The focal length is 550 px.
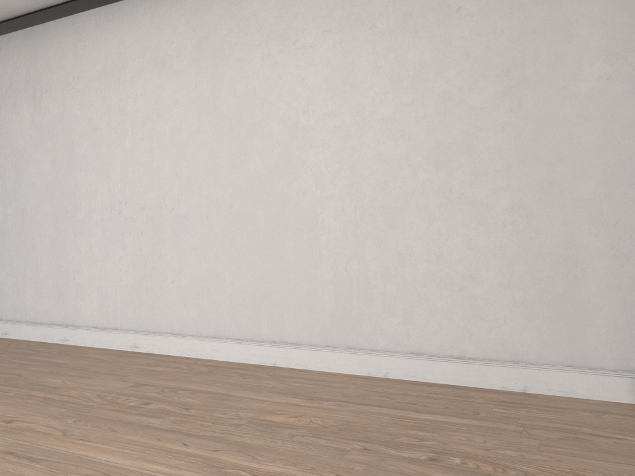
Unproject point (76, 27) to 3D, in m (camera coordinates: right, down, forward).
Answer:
(-1.78, -1.59, 4.07)

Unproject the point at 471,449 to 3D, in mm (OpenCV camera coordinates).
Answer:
(530, 712, 1892)

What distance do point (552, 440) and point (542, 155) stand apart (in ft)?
4.33

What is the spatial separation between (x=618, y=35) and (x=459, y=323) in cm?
152

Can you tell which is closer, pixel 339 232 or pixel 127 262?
pixel 339 232

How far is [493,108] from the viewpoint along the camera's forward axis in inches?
107

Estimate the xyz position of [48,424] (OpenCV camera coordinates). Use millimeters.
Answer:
(-1075, 729, 2200)

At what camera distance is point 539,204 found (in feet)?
8.61

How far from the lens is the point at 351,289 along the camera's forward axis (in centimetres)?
306

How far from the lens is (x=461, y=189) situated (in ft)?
9.15

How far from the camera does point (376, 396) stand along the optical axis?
2580mm

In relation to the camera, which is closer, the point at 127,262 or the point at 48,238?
the point at 127,262

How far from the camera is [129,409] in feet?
7.85

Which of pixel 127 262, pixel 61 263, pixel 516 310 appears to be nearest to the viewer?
pixel 516 310

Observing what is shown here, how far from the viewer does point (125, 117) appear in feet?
12.6

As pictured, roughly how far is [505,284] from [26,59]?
3.96m

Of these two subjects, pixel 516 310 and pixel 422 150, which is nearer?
pixel 516 310

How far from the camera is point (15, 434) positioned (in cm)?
208

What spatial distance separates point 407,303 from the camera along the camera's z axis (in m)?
2.91

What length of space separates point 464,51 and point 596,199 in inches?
38.3

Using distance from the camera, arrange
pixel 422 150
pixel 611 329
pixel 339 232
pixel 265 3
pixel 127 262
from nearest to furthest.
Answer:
pixel 611 329 → pixel 422 150 → pixel 339 232 → pixel 265 3 → pixel 127 262

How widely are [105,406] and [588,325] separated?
2219 mm

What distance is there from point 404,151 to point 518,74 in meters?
0.66
